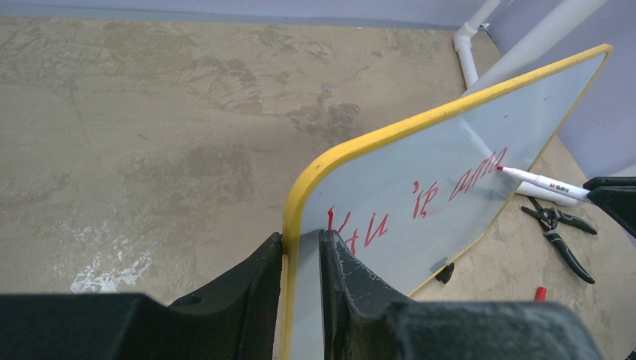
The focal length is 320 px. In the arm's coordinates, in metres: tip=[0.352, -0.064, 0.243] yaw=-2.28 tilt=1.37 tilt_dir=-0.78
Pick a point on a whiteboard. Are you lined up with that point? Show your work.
Whiteboard: pixel (405, 187)
Going straight down, the gripper lands at: (305, 235)
Offset right in the image ≈ 0.059 m
Offset up in the image ≈ 0.036 m
Image right, in the arm's axes = (cos(yaw), sin(yaw)) = (cos(-2.28), sin(-2.28)) = (-0.651, -0.759)
Image up, in the arm's axes = (-sin(yaw), cos(yaw)) = (0.759, -0.651)
Move = offset right × image right + offset up × image up = 0.059 × (-0.651, -0.759) + 0.036 × (0.759, -0.651) = (-0.011, -0.068) m
Goal = tip + move = (0.352, -0.064) + (-0.011, -0.068) = (0.341, -0.132) m
Length of the move = √((-0.011)² + (-0.068)²) = 0.069 m
Lined up (within 0.02 m)? 0.069 ≥ 0.02, so no
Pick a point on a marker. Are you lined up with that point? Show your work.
Marker: pixel (557, 187)
Going straight down, the gripper lands at: (305, 235)
Offset right in the image ≈ 0.231 m
Offset up in the image ≈ 0.081 m
Image right, in the arm's axes = (cos(yaw), sin(yaw)) = (cos(-2.28), sin(-2.28)) = (-0.651, -0.759)
Image up, in the arm's axes = (-sin(yaw), cos(yaw)) = (0.759, -0.651)
Move = offset right × image right + offset up × image up = 0.231 × (-0.651, -0.759) + 0.081 × (0.759, -0.651) = (-0.089, -0.228) m
Goal = tip + move = (0.352, -0.064) + (-0.089, -0.228) = (0.263, -0.292) m
Length of the move = √((-0.089)² + (-0.228)²) = 0.245 m
Lined up (within 0.02 m)? 0.245 ≥ 0.02, so no
